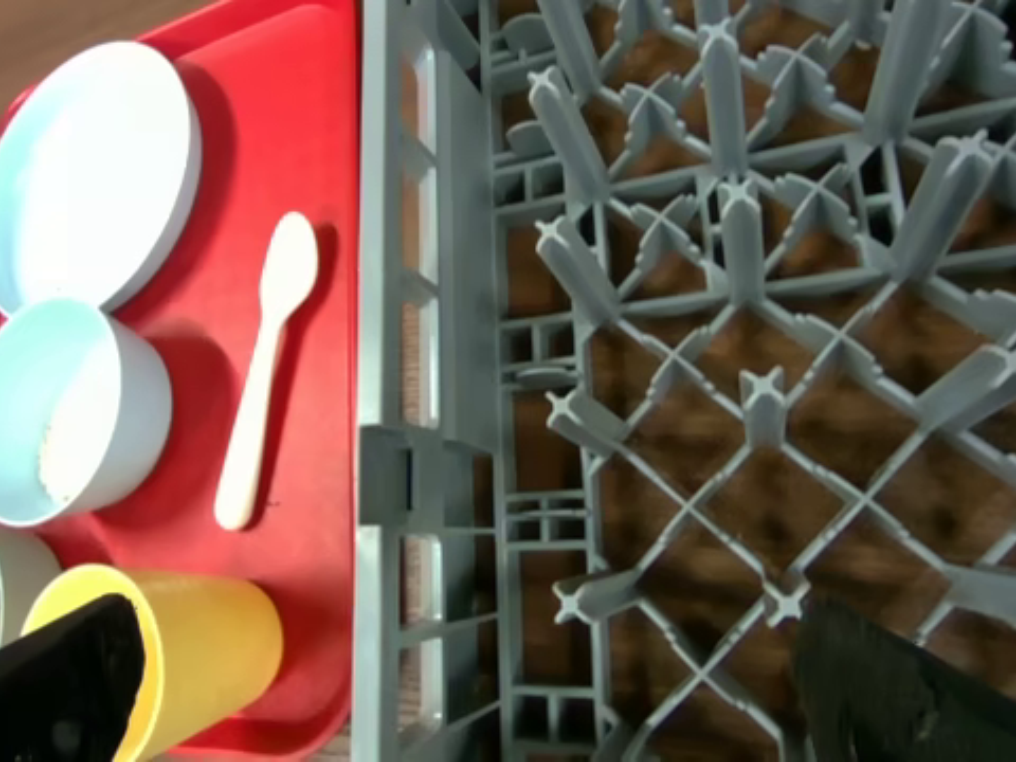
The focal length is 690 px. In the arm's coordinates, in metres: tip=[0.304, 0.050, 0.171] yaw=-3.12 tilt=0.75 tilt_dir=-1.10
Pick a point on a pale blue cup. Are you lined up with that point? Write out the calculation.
Pale blue cup: pixel (62, 346)
Spot straight below the gripper: (617, 586)
Offset right in the image ≈ -0.311 m
Offset up in the image ≈ 0.118 m
Image right, in the arm's axes = (cos(yaw), sin(yaw)) = (cos(-3.12), sin(-3.12)) = (-1.000, -0.022)
Image up, in the arm's axes = (-sin(yaw), cos(yaw)) = (0.022, -1.000)
Move = offset right * image right + offset up * image up = -0.311 * (-1.000, -0.022) + 0.118 * (0.022, -1.000) = (0.314, -0.111) m
Target = tip + move = (0.304, 0.050) + (0.314, -0.111) = (0.618, -0.061) m
Length of the move = sqrt(0.314^2 + (-0.111)^2) = 0.333 m
Lined up (within 0.02 m)? 0.333 >= 0.02, so no
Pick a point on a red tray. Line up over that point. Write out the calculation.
Red tray: pixel (259, 51)
Spot straight below the gripper: (617, 586)
Offset right in the image ≈ -0.208 m
Offset up in the image ≈ 0.294 m
Image right, in the arm's axes = (cos(yaw), sin(yaw)) = (cos(-3.12), sin(-3.12)) = (-1.000, -0.022)
Image up, in the arm's axes = (-sin(yaw), cos(yaw)) = (0.022, -1.000)
Move = offset right * image right + offset up * image up = -0.208 * (-1.000, -0.022) + 0.294 * (0.022, -1.000) = (0.214, -0.289) m
Target = tip + move = (0.304, 0.050) + (0.214, -0.289) = (0.518, -0.239) m
Length of the move = sqrt(0.214^2 + (-0.289)^2) = 0.360 m
Lined up before moving (within 0.02 m)? 0.360 >= 0.02, so no
